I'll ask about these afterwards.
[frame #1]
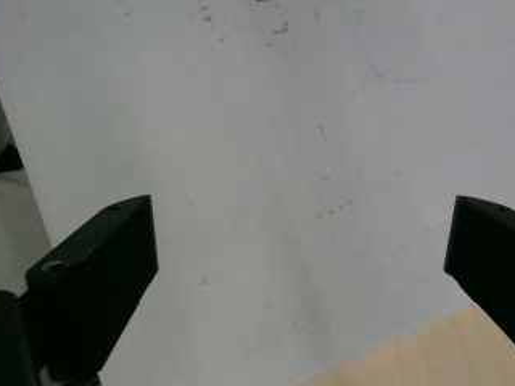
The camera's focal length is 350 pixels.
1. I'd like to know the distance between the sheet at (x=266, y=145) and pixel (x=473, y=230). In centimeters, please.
That's roughly 21.8 cm.
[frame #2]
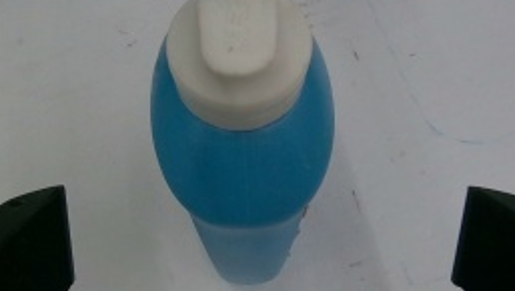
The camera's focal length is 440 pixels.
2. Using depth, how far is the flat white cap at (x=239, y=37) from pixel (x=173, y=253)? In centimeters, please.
That's roughly 20.4 cm.
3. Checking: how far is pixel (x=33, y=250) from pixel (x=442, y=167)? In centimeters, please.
Best guess: 26.7 cm.
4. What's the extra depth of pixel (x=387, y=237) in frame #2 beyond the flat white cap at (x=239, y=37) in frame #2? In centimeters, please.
Something like 18.4 cm.
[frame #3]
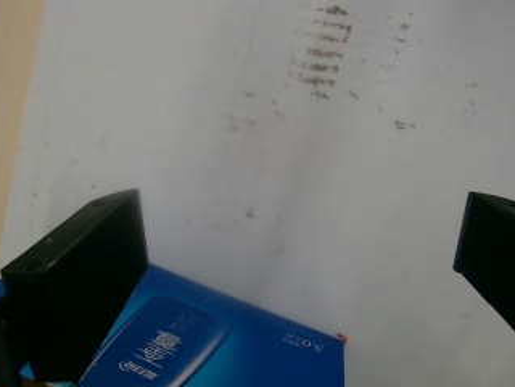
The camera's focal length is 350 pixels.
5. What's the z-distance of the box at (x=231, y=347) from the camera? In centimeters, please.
Somewhere near 24.9 cm.
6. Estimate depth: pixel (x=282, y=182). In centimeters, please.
Looks like 29.8 cm.
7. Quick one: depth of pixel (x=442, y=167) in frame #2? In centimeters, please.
29.0 cm or so.
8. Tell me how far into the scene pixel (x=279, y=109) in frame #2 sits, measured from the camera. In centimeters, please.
The depth is 9.8 cm.
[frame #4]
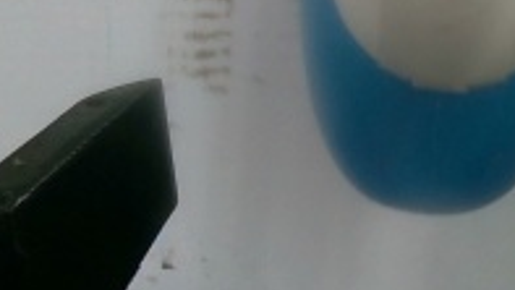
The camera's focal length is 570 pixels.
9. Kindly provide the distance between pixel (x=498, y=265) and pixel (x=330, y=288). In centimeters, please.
10.4 cm or so.
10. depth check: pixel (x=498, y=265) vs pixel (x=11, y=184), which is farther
The more distant is pixel (x=498, y=265).
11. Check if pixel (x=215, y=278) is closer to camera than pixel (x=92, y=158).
no
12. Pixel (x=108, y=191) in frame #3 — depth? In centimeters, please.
I'd estimate 33.5 cm.
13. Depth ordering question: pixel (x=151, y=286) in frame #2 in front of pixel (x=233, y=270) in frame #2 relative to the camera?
no
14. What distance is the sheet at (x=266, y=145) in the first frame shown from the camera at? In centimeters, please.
Roughly 29.4 cm from the viewpoint.
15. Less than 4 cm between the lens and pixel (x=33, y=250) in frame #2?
no
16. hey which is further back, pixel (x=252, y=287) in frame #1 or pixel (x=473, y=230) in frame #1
Pixel (x=252, y=287) in frame #1 is farther.
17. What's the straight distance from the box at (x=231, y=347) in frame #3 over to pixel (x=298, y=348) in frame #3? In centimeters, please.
Best guess: 5.6 cm.
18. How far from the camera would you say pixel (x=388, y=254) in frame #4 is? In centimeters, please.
Roughly 34.7 cm from the viewpoint.
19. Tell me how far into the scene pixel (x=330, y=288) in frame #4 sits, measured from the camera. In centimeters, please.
It's roughly 36.0 cm from the lens.
